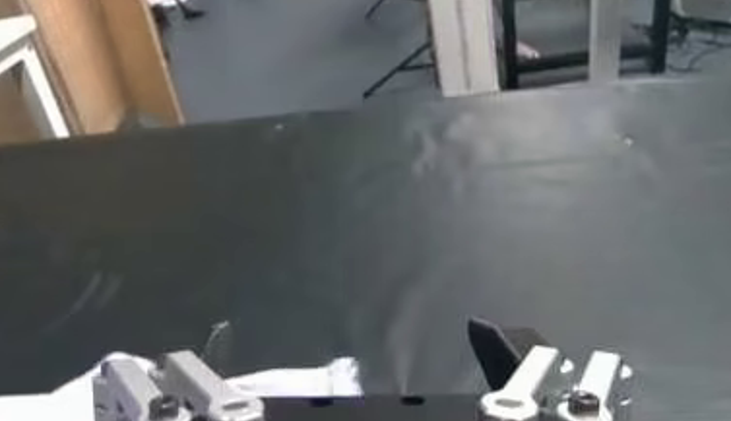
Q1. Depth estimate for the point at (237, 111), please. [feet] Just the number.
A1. 8.6

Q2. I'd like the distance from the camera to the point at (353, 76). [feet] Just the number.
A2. 8.9

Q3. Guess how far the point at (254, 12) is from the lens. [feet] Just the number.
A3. 12.3

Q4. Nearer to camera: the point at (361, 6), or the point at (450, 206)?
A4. point at (450, 206)

